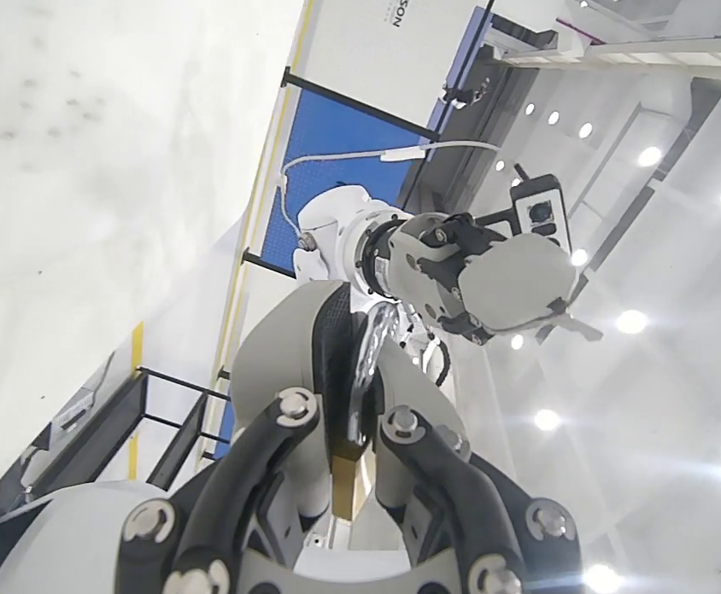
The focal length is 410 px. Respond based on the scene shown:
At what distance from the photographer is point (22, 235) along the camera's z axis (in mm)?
214

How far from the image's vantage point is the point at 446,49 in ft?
9.247

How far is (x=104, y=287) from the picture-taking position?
1.077 feet

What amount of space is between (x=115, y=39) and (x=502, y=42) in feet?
34.360

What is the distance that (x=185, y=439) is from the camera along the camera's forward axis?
2.191 metres

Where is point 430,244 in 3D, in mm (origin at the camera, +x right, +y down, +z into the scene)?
(43, -32, 256)

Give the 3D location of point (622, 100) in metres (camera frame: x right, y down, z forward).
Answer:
(4.712, -3.549, 7.339)

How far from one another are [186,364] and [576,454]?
244.18 inches

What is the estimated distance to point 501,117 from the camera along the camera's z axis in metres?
9.500

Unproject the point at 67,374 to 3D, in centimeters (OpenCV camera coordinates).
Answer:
(-24.0, 6.3, 32.3)

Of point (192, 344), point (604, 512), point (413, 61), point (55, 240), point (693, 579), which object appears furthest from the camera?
point (604, 512)

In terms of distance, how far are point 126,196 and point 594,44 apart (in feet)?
33.026

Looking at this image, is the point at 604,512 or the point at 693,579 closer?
the point at 693,579

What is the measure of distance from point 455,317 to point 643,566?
749.9 centimetres

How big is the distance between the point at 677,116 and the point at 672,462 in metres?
5.350

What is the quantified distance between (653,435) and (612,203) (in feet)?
13.126

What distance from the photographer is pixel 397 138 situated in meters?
3.153

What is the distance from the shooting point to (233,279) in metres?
3.841

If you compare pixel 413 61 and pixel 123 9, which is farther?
pixel 413 61

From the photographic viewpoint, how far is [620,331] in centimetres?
628.8

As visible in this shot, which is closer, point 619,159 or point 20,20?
point 20,20

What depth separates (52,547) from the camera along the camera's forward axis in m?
0.407

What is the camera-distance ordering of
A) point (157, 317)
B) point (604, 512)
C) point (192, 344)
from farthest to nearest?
point (604, 512)
point (192, 344)
point (157, 317)
